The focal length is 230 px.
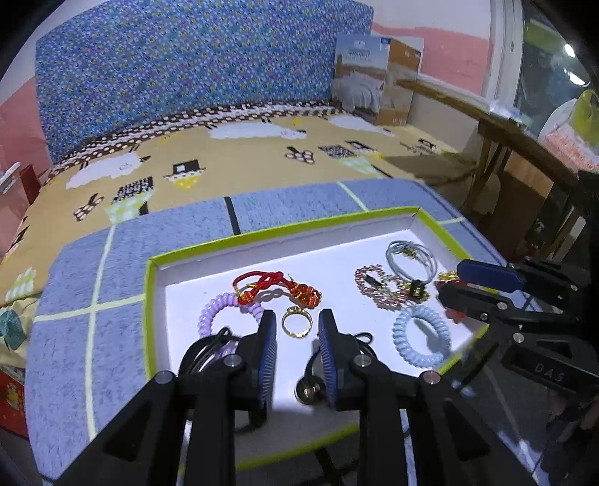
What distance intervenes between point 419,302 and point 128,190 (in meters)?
0.57

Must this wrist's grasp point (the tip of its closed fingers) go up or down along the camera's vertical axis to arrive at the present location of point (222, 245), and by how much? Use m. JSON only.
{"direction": "up", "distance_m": 0.044}

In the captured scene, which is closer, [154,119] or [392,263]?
[392,263]

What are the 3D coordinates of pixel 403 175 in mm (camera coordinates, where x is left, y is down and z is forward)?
(-285, -218, 538)

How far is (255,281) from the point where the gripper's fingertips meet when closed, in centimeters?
6.4

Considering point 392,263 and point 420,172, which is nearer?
point 392,263

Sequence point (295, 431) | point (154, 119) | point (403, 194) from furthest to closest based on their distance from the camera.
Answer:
point (154, 119) → point (403, 194) → point (295, 431)

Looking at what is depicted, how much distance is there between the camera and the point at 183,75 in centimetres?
74.2

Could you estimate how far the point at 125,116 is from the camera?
0.72 metres

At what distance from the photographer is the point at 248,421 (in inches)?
4.09

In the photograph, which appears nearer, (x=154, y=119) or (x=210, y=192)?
(x=210, y=192)

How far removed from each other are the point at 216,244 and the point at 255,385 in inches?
4.98

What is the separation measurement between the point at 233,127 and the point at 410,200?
2.406 feet

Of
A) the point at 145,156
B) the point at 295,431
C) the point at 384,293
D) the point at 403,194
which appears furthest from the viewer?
the point at 145,156

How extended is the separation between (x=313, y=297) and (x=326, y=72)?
1.43m

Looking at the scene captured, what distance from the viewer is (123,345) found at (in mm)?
131

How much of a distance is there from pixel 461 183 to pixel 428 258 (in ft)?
2.04

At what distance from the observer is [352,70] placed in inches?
35.70

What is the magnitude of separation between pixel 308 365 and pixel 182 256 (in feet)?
0.40

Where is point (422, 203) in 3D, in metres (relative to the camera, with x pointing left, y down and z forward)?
(-0.192, -0.082, 0.305)

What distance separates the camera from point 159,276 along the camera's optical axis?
161 mm

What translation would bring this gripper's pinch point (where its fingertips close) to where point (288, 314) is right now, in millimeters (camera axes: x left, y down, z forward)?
(5, 8, 35)

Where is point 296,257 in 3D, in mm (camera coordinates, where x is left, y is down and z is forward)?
(0, 0, 206)

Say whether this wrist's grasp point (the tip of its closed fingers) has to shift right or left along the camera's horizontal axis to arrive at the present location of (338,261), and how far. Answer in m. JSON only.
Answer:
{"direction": "right", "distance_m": 0.038}

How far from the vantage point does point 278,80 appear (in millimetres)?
981

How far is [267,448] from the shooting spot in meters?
0.10

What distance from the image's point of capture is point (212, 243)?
0.556 ft
